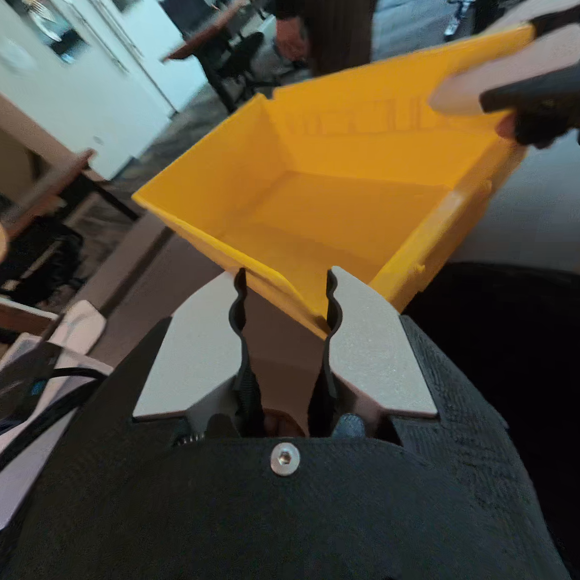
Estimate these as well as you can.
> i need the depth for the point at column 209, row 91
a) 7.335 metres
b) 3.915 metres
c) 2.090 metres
b
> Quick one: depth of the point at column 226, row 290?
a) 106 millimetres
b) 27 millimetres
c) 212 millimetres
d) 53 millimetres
a
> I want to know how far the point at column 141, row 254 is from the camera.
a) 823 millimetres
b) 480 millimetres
b
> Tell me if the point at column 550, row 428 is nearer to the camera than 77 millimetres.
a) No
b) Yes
a
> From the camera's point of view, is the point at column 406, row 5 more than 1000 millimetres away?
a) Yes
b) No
a
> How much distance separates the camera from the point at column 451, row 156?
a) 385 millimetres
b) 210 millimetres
b
